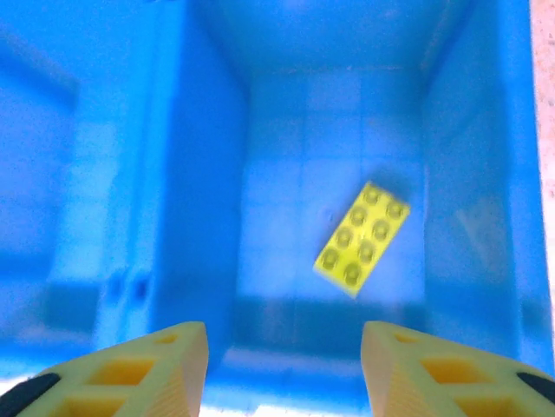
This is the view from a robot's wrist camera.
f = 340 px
Distance of the lime green lego at column 370, row 225 from the lens?
a) 8.2 inches
b) 15.3 inches
c) 28.6 inches
-> a)
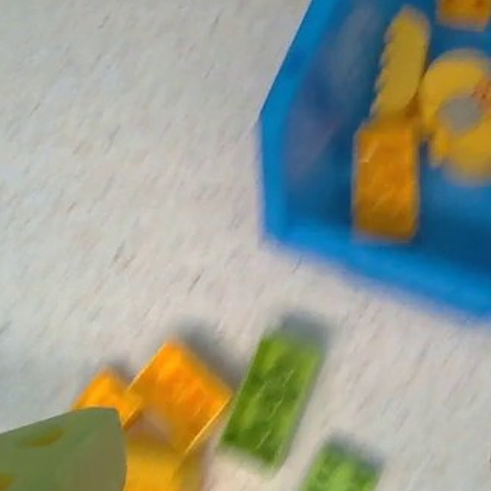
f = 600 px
Distance of the narrow green brick at column 275, row 391 from the lens?
a) 20.8 inches
b) 36.5 inches
c) 11.8 inches
-> c)
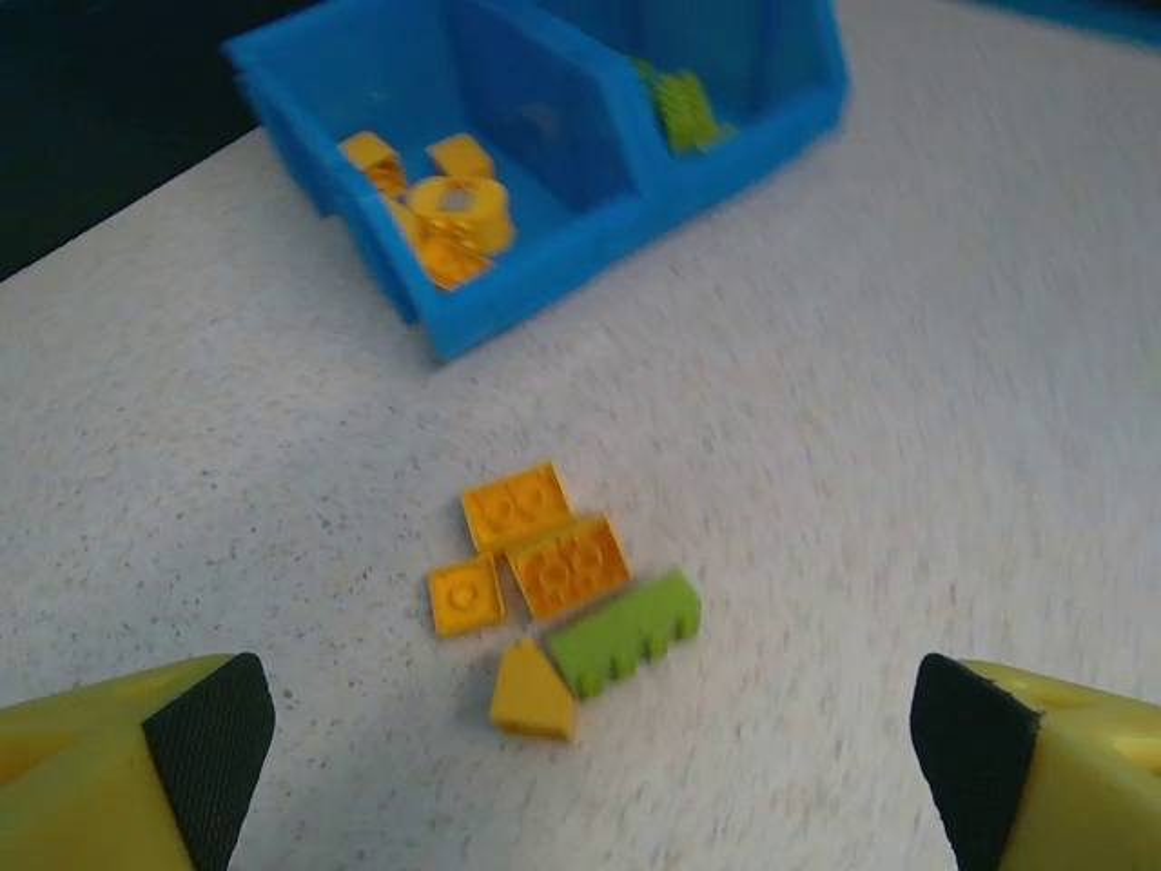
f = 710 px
Distance of the green brick at column 603, row 645 from the lens?
a) 11.2 inches
b) 33.5 inches
c) 16.1 inches
d) 23.2 inches
-> a)
